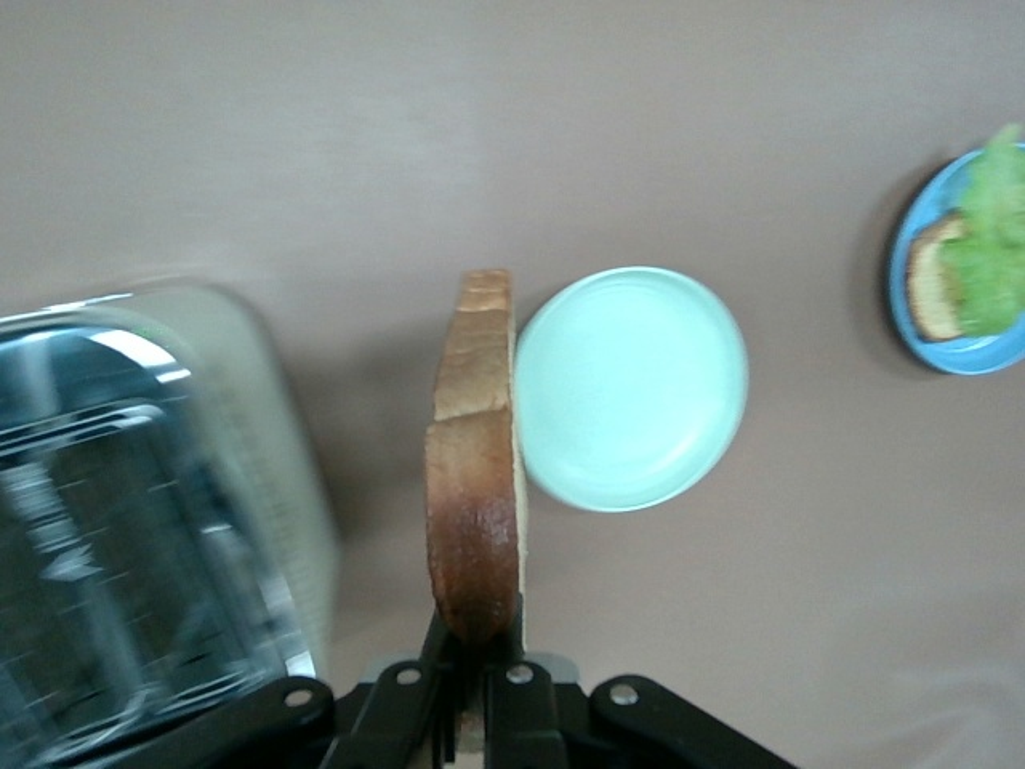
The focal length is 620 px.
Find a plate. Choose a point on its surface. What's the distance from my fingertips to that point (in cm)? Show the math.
Where the fingertips would meet: at (478, 626), depth ~ 16.4 cm
Plate: at (631, 364), depth ~ 50.4 cm
Forward = object depth - fingertip depth = 50.4 - 16.4 = 34.0 cm
Right of the fingertips ~ 10.3 cm
Down from the fingertips ~ -8.4 cm
Straight-line distance = sqrt(forward**2 + right**2 + down**2) = sqrt(34.0**2 + 10.3**2 + (-8.4)**2) = 36.5 cm
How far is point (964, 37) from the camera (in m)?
0.505
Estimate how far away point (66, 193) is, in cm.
39.8
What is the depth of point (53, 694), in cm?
28.9
